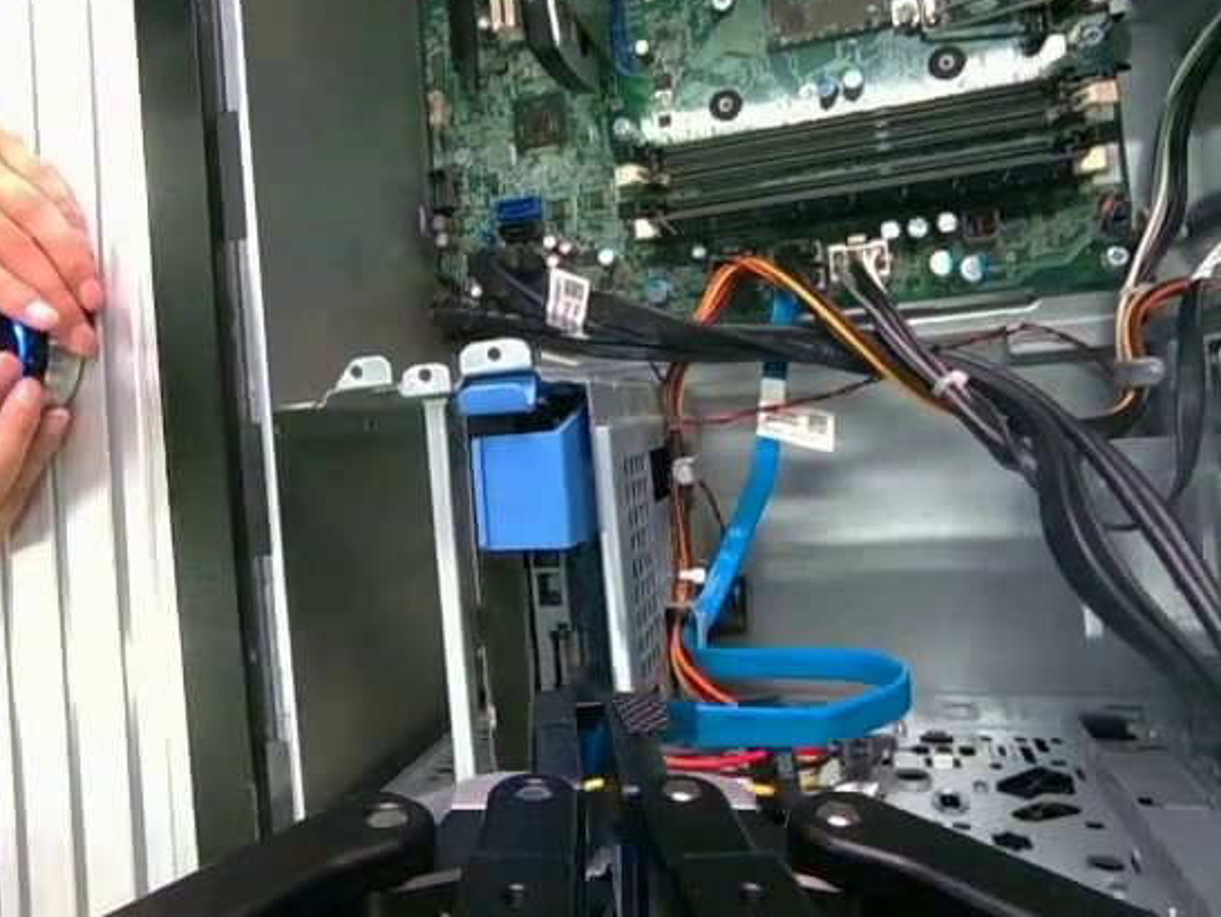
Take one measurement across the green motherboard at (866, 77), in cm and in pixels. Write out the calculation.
Physical size ≈ 24.7 cm
Edges: (428, 77), (1112, 77)
Size in pixels = 1112 - 428 = 684 px
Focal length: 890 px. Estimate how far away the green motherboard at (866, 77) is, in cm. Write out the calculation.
Depth = focal length · physical size / size in pixels = 890 · 24.7 / 684 = 32.1 cm
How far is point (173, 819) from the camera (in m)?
0.435
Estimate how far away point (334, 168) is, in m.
0.277
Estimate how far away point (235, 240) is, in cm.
21.7
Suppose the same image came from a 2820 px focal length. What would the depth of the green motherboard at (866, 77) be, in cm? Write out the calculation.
Depth = focal length · physical size / size in pixels = 2820 · 24.7 / 684 = 101.8 cm
